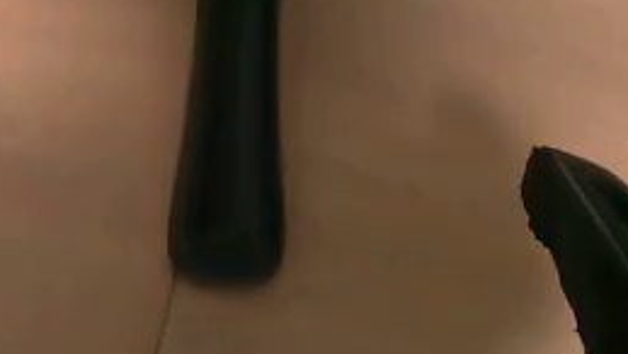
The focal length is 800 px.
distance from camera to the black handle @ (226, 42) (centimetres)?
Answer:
about 17.5 cm
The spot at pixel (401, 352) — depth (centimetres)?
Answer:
about 17.7 cm
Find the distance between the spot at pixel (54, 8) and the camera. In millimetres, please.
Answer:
about 185 mm
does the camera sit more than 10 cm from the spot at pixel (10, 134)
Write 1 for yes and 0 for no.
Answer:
1
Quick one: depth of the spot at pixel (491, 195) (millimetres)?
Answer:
about 193 mm
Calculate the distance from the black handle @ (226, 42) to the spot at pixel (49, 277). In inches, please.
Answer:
about 2.6 in
